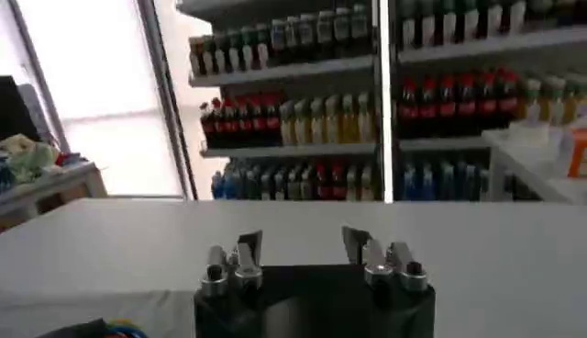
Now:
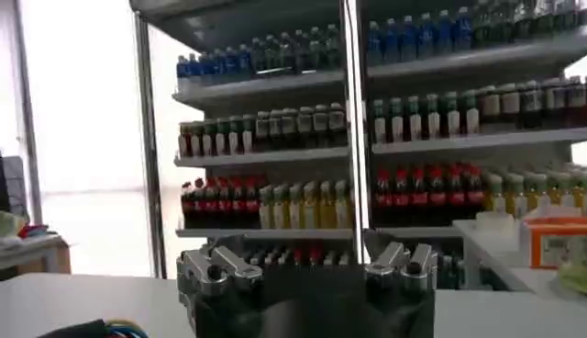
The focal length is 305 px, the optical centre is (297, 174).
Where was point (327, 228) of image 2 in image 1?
[350, 143]
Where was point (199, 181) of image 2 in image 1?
[216, 101]
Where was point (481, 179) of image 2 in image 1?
[517, 85]
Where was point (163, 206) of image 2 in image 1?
[184, 125]
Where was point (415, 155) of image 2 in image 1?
[446, 62]
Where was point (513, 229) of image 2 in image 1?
[549, 138]
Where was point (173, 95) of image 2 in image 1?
[178, 6]
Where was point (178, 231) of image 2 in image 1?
[202, 152]
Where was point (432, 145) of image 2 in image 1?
[466, 49]
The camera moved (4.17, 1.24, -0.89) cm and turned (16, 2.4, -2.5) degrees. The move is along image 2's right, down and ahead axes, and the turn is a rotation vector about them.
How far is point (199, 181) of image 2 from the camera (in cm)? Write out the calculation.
Same point in image 1: (216, 101)
Lens distortion: small
With the camera's turn undone = (216, 101) rotated by (-16, -2.4, 2.5) degrees = (206, 184)
Disparity in x = 206 − 199 = 7 px, too small to triangulate
Depth ≈ 161.9 cm
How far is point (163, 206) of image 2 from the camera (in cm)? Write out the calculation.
Same point in image 1: (184, 125)
Lens distortion: small
With the camera's turn undone = (184, 125) rotated by (-16, -2.4, 2.5) degrees = (171, 205)
Disparity in x = 171 − 163 = 8 px, too small to triangulate
Depth ≈ 234.4 cm
